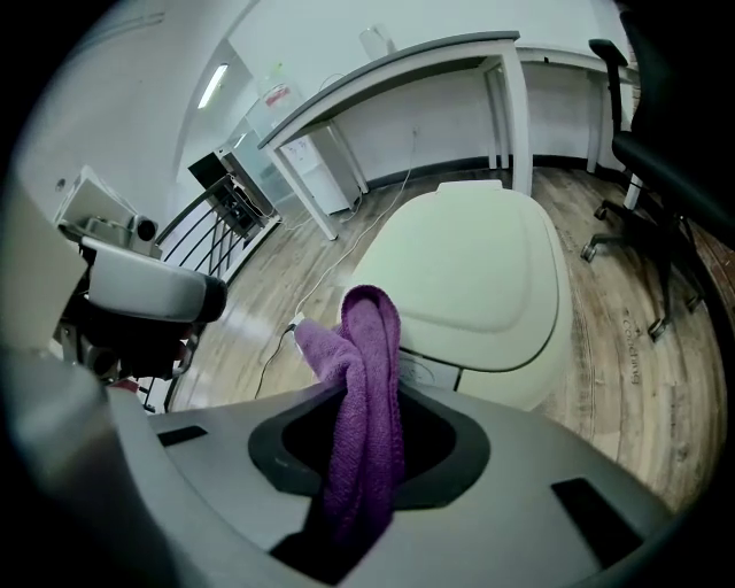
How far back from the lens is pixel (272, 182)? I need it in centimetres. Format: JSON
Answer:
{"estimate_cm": 256.9}
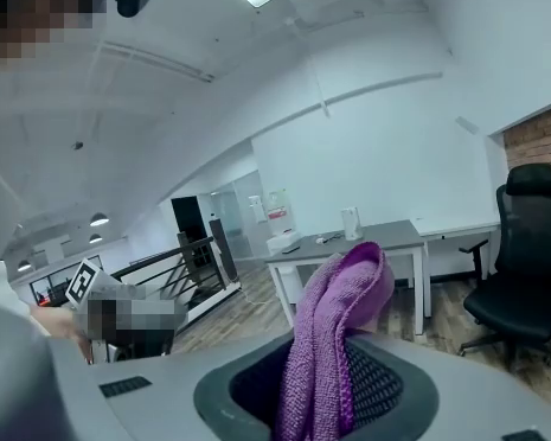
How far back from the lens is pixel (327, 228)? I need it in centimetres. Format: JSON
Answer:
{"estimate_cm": 189.7}
